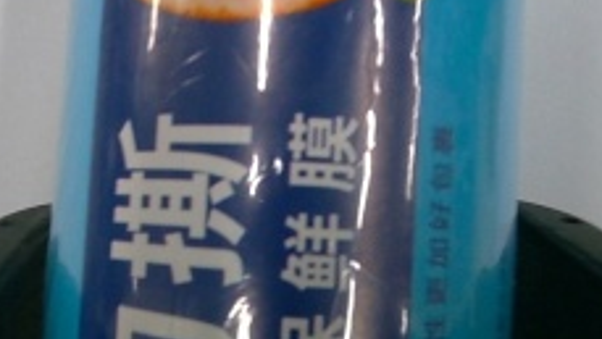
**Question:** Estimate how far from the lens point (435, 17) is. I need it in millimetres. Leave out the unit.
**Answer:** 65

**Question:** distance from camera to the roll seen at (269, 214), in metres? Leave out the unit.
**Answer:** 0.061

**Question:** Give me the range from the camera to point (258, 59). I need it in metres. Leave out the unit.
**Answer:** 0.062

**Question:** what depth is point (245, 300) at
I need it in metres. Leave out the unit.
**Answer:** 0.060

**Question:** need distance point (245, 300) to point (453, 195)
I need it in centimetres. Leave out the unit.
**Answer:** 2.5

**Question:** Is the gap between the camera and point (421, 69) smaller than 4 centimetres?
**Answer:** Nope

